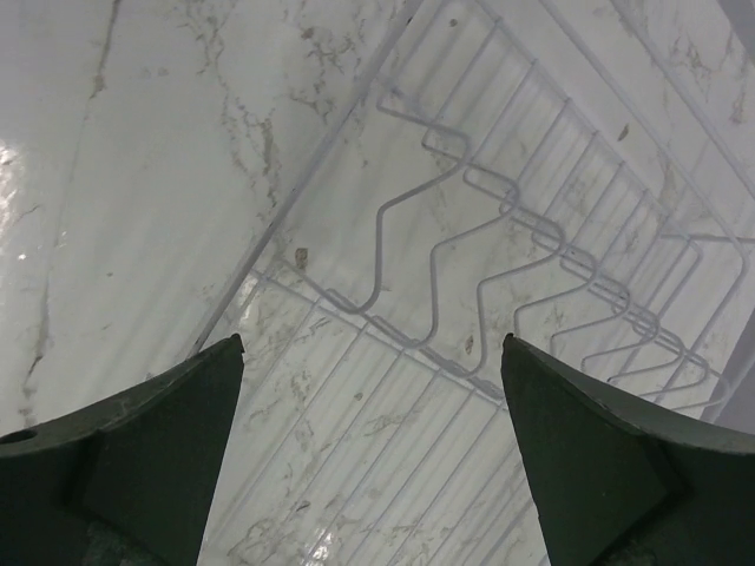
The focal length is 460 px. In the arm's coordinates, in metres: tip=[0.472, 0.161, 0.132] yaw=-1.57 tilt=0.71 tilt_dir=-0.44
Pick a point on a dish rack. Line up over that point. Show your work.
Dish rack: at (480, 201)
Spot straight below the gripper: (298, 276)
Offset right in the picture ≈ 0.113 m
Offset up in the picture ≈ 0.039 m
Picture right, in the arm's axes = (cos(yaw), sin(yaw)) = (cos(-1.57), sin(-1.57)) = (0.001, -1.000)
Picture up, in the arm's axes = (-sin(yaw), cos(yaw)) = (1.000, 0.001)
Move = offset right · picture right + offset up · picture up = 0.113 · (0.001, -1.000) + 0.039 · (1.000, 0.001) = (0.039, -0.113) m
Target = tip + move = (0.472, 0.161) + (0.039, -0.113) = (0.511, 0.048) m
Distance to move = √(0.039² + (-0.113)²) = 0.120 m
Lined up before the move (within 0.02 m)? 0.120 ≥ 0.02, so no
